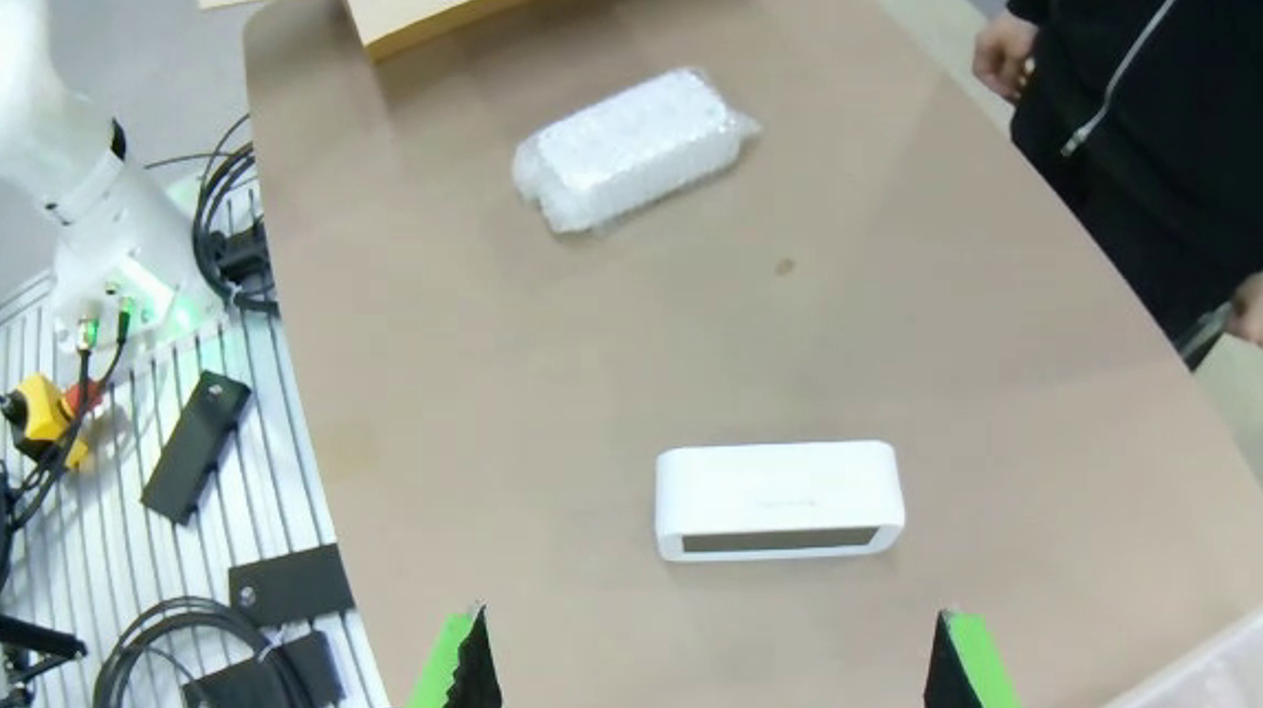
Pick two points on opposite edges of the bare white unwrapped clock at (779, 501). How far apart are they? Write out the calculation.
Actual size: about 13.3 cm
Edge pixels: (653, 506), (902, 497)
Apparent size = sqrt((902 - 653)^2 + (506 - 497)^2) = 249 px
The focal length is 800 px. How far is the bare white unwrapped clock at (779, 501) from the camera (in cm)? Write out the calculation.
Distance = focal length * actual size / apparent size = 800 * 13.3 / 249 = 42.7 cm
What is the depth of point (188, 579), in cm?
62.5
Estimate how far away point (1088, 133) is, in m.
0.635
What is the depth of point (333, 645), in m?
0.593
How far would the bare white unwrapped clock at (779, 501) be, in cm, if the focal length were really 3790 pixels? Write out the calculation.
Distance = focal length * actual size / apparent size = 3790 * 13.3 / 249 = 202.4 cm
